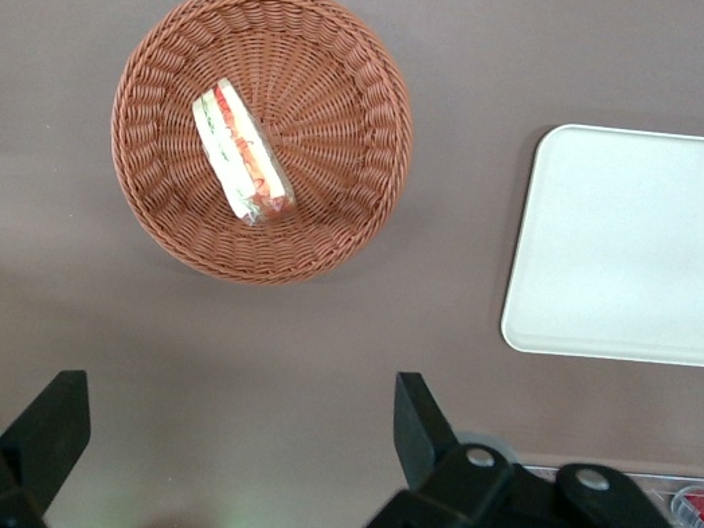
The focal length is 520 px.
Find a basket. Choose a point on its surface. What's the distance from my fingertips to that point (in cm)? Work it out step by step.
Where the fingertips would meet: at (245, 379), depth ≈ 16.3 cm
Basket: at (317, 78), depth ≈ 54.0 cm
Forward = object depth − fingertip depth = 54.0 − 16.3 = 37.7 cm
Right of the fingertips ≈ 4.6 cm
Down from the fingertips ≈ -19.1 cm
Distance = √(forward² + right² + down²) = √(37.7² + 4.6² + (-19.1)²) = 42.5 cm
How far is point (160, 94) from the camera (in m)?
0.541
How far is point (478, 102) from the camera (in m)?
0.553
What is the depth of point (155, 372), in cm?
62.5
